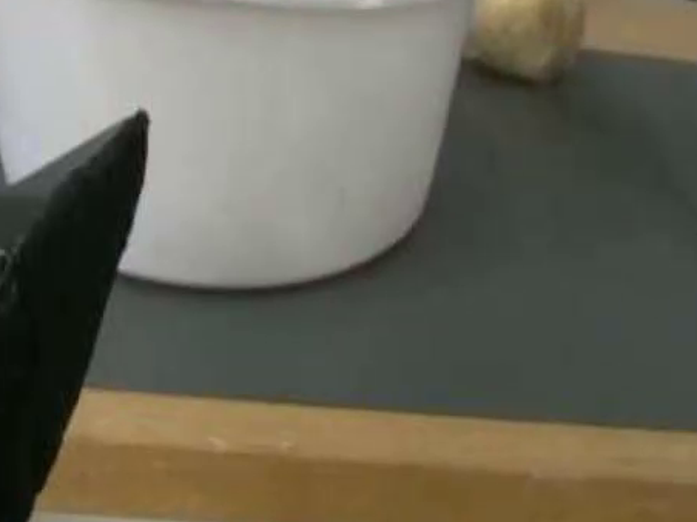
Compared with the bag at (x=526, y=17), is point (x=455, y=207) farther from the camera?
A) Yes B) No
=> B)
how much deeper in the frame is point (x=256, y=193) than point (x=107, y=165)
A) 153 millimeters B) 78 millimeters
=> A)
Pick the nearer of point (x=523, y=247) and point (x=353, y=162).
A) point (x=353, y=162) B) point (x=523, y=247)
=> A)
